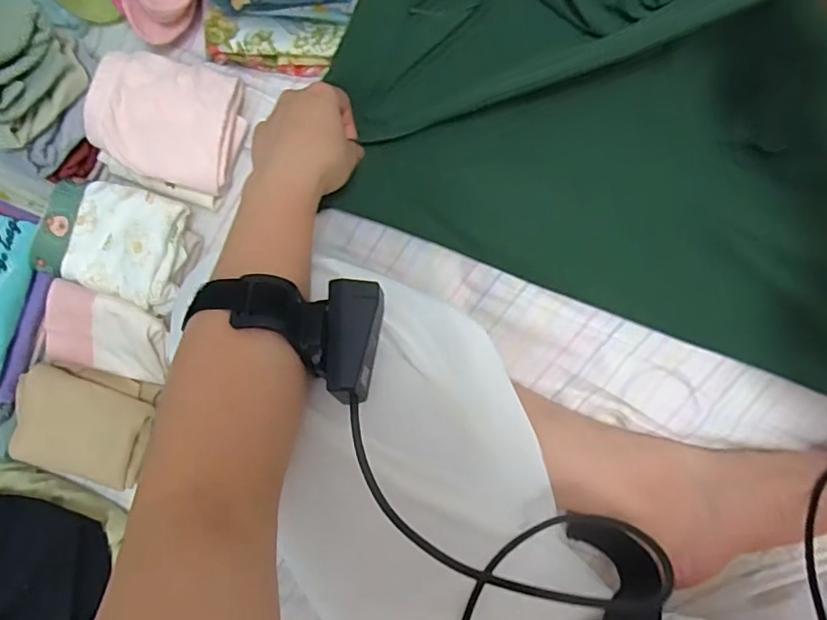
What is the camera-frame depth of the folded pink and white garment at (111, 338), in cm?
45.6
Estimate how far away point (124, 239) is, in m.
0.434
